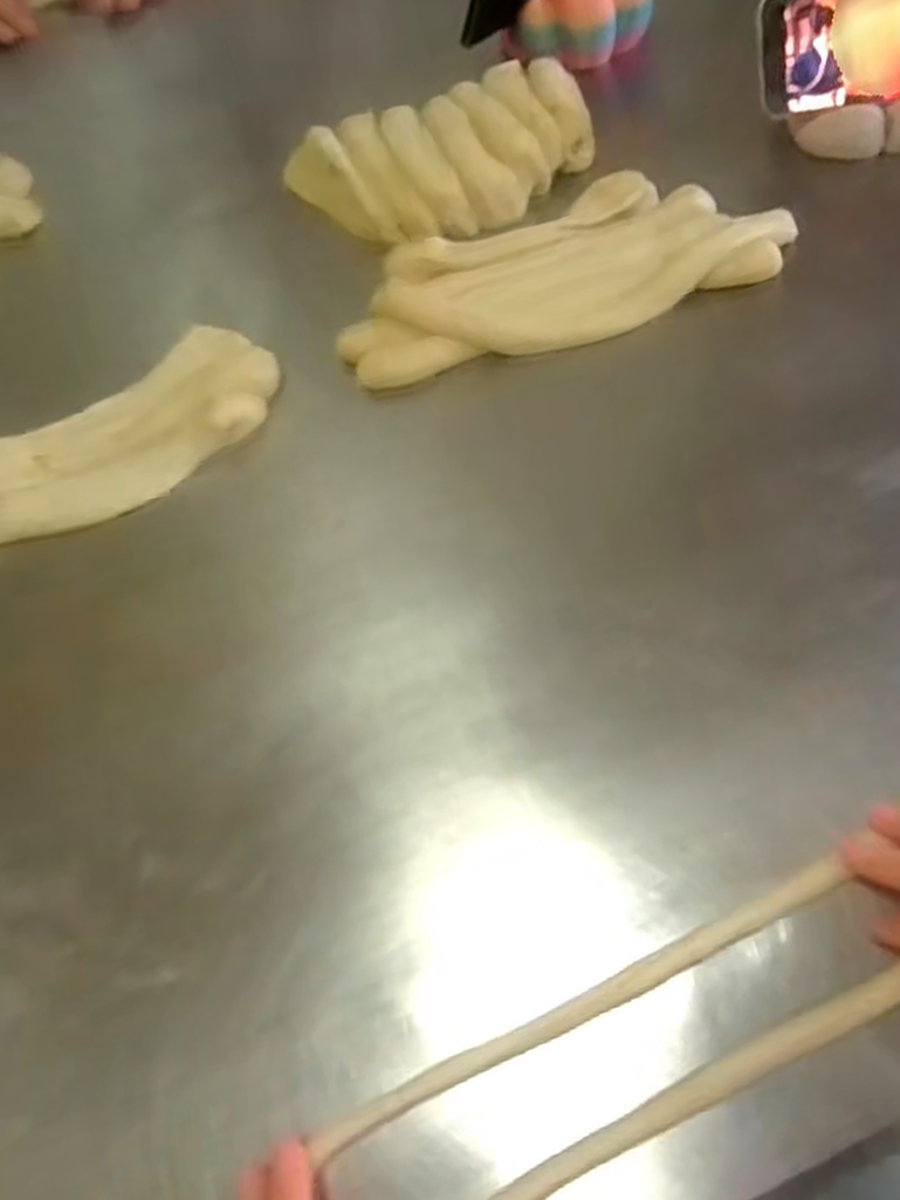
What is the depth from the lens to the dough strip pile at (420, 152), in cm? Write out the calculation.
Opposite edges: (296, 197), (584, 99)
Actual span parallel to the image plane ~ 20.4 cm
Span in pixels = sqrt((584 - 296)**2 + (197 - 99)**2) = 304 px
Focal length ~ 940 px
Distance = focal length * actual span / span in pixels = 940 * 20.4 / 304 = 63.1 cm
